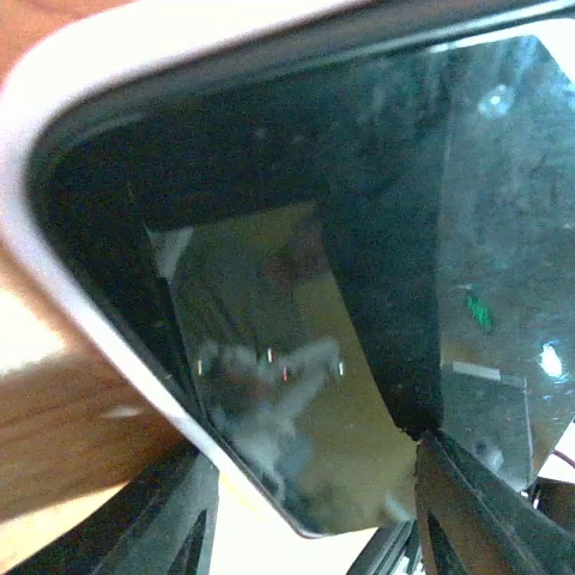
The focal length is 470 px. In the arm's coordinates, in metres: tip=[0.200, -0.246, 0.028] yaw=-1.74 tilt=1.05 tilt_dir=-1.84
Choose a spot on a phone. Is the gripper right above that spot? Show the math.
Phone: pixel (346, 228)
Spot straight below the gripper: (305, 455)
Offset right in the picture ≈ -0.001 m
Offset up in the picture ≈ 0.052 m
Picture right, in the arm's axes = (cos(yaw), sin(yaw)) = (cos(-1.74), sin(-1.74)) = (-0.168, -0.986)
Picture up, in the arm's axes = (-sin(yaw), cos(yaw)) = (0.986, -0.168)
Move = offset right × picture right + offset up × picture up = -0.001 × (-0.168, -0.986) + 0.052 × (0.986, -0.168) = (0.051, -0.008) m
Goal = tip + move = (0.200, -0.246) + (0.051, -0.008) = (0.251, -0.254) m
Distance to move = √(0.051² + (-0.008)²) = 0.052 m
Lined up (within 0.02 m)? 0.052 ≥ 0.02, so no
